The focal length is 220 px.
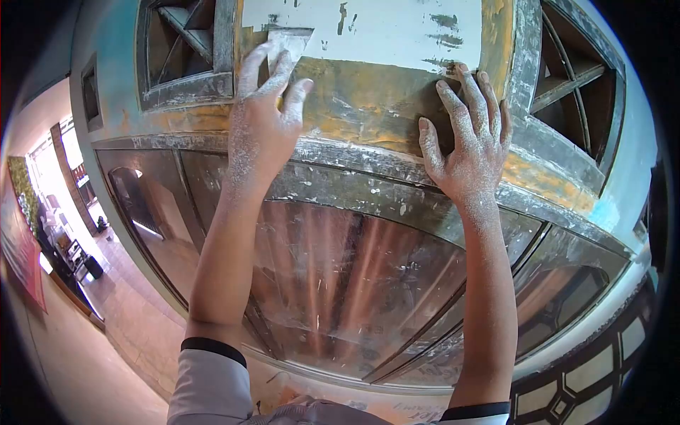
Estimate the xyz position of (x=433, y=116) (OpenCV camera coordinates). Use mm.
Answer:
(121, -119, 219)

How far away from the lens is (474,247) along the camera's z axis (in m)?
0.231

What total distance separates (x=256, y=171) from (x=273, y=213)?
1.700 feet

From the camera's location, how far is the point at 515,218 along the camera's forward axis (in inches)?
10.70

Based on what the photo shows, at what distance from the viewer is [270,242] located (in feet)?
2.636

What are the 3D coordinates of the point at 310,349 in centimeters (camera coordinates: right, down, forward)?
(-16.7, 105.5, 149.3)

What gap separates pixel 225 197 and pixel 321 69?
0.187 metres

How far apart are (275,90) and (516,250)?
18.57 inches

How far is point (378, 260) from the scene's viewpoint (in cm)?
67.6

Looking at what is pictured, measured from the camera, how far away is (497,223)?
0.215 metres

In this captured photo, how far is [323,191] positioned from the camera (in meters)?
0.345

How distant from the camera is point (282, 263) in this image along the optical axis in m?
0.859

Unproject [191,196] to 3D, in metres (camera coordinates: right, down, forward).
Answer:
(-0.335, -0.046, 0.442)

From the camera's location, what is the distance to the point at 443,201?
29.9 cm

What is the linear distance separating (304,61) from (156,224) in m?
4.066

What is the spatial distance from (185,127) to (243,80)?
23.0cm

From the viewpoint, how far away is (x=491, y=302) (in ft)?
0.666

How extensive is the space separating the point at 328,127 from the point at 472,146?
0.579ft
